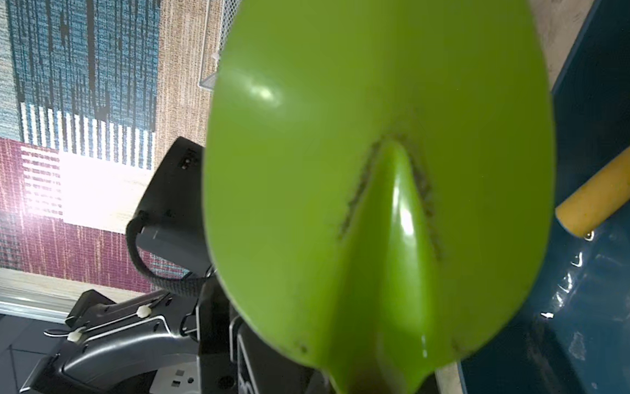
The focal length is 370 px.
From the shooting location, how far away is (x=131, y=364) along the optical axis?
380 mm

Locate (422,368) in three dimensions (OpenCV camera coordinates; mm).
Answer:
(21, 31, 72)

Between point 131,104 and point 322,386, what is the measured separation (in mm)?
682

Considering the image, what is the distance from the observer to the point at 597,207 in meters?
0.23

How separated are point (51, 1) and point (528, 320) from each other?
2.456 feet

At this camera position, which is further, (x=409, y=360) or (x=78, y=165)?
(x=78, y=165)

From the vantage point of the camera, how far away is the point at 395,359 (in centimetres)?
7.5

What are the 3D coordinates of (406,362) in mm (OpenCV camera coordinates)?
(19, 30, 74)

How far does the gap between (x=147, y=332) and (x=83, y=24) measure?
49.7 cm

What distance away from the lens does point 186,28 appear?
1.961ft

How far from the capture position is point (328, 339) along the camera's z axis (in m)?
0.07

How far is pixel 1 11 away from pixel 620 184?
819 millimetres

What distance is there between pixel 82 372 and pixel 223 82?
0.41 m

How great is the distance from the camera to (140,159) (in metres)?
0.71

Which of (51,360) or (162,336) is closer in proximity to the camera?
(162,336)

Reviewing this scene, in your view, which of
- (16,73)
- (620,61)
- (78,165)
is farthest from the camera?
(78,165)

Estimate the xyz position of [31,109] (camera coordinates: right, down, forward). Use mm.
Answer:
(-467, -141, 684)

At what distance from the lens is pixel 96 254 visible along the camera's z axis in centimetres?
81.4

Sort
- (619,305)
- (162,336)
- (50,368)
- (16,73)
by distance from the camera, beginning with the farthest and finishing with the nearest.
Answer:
(16,73)
(50,368)
(162,336)
(619,305)

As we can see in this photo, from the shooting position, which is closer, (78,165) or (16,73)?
(16,73)

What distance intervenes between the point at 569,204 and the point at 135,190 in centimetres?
71.2

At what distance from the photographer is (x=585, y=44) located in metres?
0.20

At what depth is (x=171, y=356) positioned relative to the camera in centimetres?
37.4
